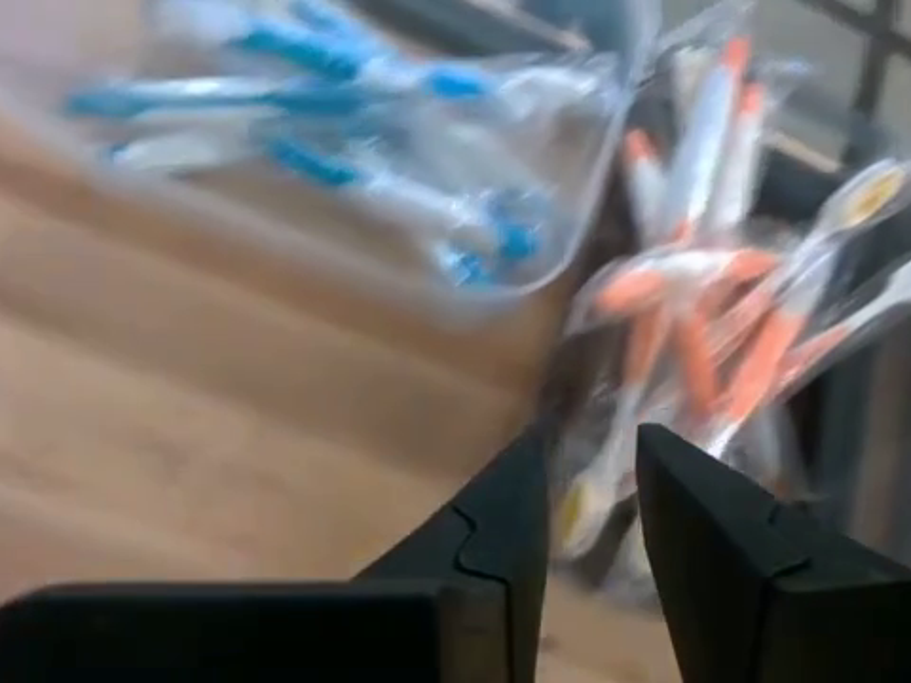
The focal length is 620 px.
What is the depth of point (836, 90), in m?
1.541
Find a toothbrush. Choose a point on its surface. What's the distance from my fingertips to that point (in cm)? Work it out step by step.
Where the fingertips would meet: pixel (603, 445), depth ≈ 10.9 cm
Toothbrush: pixel (393, 198), depth ≈ 20.1 cm
Ahead = object depth - fingertip depth = 20.1 - 10.9 = 9.2 cm
Right of the fingertips ≈ -6.0 cm
Down from the fingertips ≈ -6.5 cm
Straight-line distance = √(ahead² + right² + down²) = √(9.2² + (-6.0)² + (-6.5)²) = 12.8 cm
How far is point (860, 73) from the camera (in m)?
1.582
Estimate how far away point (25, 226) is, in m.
0.227
